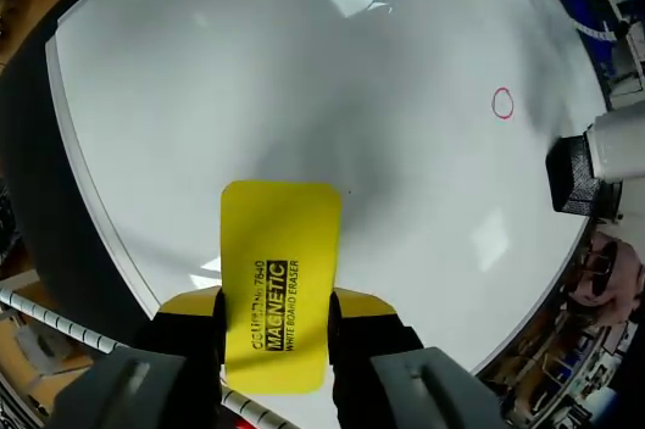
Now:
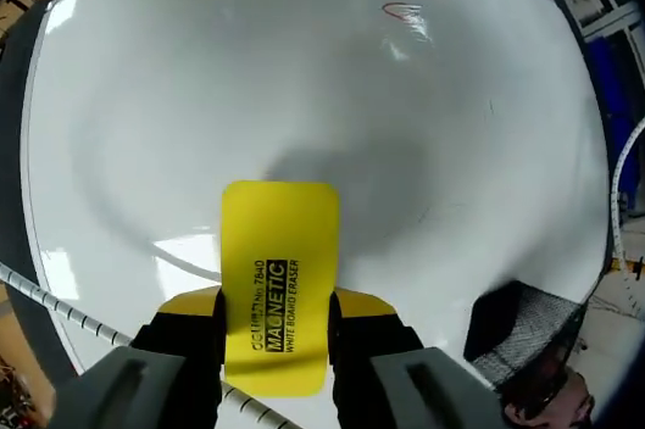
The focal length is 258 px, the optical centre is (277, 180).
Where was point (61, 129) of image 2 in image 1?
[144, 133]
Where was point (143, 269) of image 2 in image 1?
hidden
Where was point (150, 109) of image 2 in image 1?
[271, 70]
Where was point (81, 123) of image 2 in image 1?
[176, 114]
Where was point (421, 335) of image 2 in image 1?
[528, 195]
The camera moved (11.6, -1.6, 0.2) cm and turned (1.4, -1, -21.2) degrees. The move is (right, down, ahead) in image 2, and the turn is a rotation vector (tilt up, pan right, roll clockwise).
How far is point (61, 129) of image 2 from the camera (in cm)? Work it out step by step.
In image 1: (144, 133)
Lens distortion: too large to triangulate
Depth by eye ≈ 16.5 cm
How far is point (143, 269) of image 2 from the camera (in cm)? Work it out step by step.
In image 1: hidden, so can't triangulate
Depth by eye ≈ 16.1 cm
